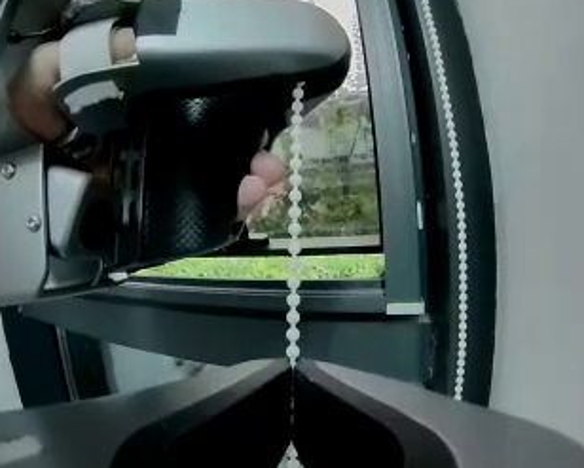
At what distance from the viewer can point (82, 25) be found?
0.309ft

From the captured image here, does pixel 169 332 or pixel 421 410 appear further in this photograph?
pixel 169 332

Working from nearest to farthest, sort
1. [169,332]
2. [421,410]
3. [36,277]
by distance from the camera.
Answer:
[421,410] < [36,277] < [169,332]

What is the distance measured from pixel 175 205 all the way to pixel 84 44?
3.30 inches

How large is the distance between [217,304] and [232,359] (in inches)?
2.54

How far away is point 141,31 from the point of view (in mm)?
92

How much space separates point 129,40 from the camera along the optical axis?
3.79 inches

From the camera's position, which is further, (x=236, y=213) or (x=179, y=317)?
(x=179, y=317)

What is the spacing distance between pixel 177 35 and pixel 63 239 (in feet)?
0.30

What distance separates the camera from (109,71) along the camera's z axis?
0.312 ft

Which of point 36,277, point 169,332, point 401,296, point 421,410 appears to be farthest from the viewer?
point 169,332

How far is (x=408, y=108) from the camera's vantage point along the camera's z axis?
0.23 meters

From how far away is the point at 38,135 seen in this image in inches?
4.02

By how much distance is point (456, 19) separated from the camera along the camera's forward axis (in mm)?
175

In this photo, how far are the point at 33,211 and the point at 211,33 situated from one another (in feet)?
0.33

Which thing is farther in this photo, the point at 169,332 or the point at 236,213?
the point at 169,332

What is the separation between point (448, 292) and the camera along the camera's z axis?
0.680 feet

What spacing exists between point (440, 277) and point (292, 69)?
0.20 meters

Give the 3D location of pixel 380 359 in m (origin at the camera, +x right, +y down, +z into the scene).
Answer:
(0.082, 0.118, 0.252)

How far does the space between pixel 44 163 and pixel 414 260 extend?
0.25m

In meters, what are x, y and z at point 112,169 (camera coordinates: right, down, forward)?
(-0.089, -0.031, 0.128)

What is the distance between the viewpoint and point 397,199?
0.778 ft

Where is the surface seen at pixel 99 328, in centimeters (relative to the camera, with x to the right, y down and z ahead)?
(-28.1, 13.9, 36.7)
